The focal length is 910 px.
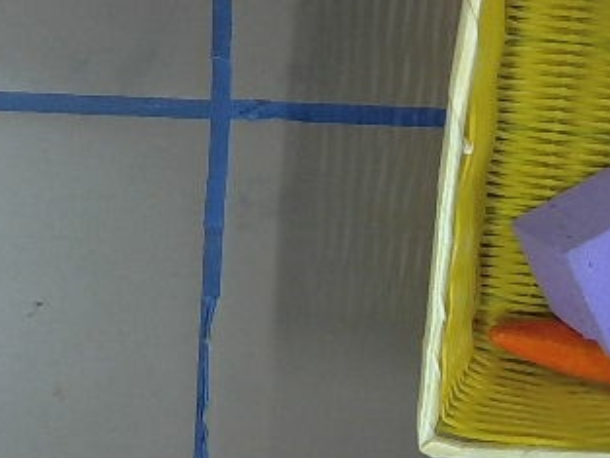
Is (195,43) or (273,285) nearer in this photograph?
(195,43)

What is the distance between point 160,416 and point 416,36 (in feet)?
0.820

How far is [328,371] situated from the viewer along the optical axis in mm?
510

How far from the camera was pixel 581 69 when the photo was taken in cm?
47.6

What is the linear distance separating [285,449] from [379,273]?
4.53 inches

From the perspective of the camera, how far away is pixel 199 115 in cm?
47.0

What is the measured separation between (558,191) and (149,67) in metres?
0.224

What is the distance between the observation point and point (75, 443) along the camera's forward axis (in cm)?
50.8

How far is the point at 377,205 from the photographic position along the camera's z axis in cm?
48.9

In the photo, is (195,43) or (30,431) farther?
(30,431)

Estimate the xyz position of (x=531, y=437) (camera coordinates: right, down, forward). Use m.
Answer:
(0.107, 0.099, 0.445)

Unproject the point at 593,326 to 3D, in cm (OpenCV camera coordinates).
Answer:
(13.3, 4.5, 43.5)

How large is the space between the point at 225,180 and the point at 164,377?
4.60 inches

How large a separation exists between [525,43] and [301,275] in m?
0.167

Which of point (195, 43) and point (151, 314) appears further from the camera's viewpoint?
point (151, 314)

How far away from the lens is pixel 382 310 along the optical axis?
0.504m

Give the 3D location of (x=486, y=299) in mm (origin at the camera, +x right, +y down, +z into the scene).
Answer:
(95, 37, 488)

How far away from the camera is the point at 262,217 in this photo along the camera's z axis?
48.5 centimetres

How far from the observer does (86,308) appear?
1.606ft

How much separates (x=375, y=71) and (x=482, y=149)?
0.069m

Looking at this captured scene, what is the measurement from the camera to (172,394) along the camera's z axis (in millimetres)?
505
